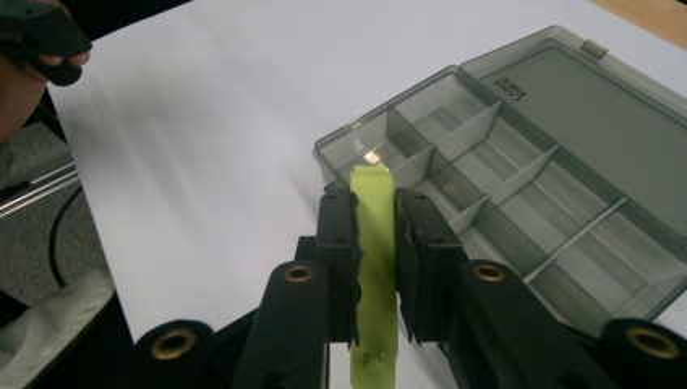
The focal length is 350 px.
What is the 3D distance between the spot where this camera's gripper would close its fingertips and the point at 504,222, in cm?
12.9

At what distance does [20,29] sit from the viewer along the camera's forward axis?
15.4 cm

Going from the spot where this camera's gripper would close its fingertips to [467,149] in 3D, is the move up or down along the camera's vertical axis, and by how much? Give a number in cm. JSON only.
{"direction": "up", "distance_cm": 4.4}

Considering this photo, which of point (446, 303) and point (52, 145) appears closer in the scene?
point (446, 303)

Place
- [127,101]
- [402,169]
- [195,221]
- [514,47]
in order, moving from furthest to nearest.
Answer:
[127,101] > [514,47] > [195,221] > [402,169]

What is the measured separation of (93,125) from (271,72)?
170 millimetres

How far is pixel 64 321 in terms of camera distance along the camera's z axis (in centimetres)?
32.1

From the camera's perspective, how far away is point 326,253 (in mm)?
71

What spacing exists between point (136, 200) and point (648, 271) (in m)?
0.36

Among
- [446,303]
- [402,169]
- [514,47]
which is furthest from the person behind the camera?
[514,47]

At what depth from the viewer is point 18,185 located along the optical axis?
1116mm

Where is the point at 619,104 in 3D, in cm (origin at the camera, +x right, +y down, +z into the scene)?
(22.7, -7.4, 28.4)

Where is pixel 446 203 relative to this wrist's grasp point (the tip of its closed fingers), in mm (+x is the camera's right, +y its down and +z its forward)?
(66, -3, 141)

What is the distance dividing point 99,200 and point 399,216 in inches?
11.18

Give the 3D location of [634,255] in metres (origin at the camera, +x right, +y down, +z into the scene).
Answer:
(0.191, 0.039, 0.228)

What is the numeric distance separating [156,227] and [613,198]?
0.31m

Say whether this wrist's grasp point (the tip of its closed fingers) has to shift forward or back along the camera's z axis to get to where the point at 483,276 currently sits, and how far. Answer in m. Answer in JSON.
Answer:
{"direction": "back", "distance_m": 0.045}

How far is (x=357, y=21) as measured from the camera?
1.204 ft

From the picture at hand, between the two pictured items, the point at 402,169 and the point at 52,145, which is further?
the point at 52,145

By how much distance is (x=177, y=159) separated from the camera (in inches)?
11.59

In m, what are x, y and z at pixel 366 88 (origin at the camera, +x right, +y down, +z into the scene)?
(0.023, -0.097, 0.319)

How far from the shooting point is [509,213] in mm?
246

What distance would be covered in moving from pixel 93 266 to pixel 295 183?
986 millimetres

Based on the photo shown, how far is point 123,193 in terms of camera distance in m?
0.28

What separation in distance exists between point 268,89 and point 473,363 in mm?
308

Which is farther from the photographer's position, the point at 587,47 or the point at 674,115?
the point at 587,47

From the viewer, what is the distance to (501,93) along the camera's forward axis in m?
0.28
